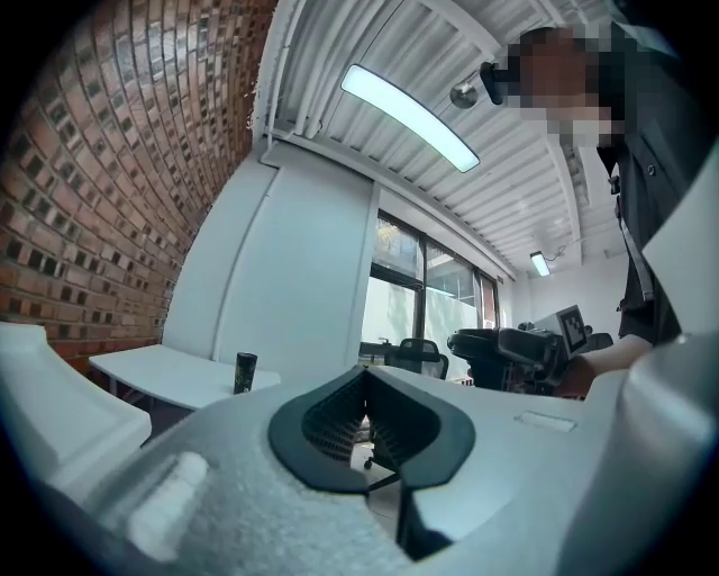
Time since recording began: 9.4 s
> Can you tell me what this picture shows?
It's a fisheye view past a pale gripper with dark jaws into a bright room with a brick wall, a white table, windows, office chairs and a person whose face is pixelated.
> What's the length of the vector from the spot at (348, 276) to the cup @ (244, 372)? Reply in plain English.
That's roughly 3.3 feet.
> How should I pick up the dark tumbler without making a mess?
Grip it gently around its sides and keep it upright in case there's liquid inside.
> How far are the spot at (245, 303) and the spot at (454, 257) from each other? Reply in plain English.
9.8 feet
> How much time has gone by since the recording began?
9.4 seconds have gone by since the recording began.
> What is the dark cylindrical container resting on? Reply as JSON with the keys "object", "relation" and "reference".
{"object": "dark cylindrical container", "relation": "on", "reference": "white table"}
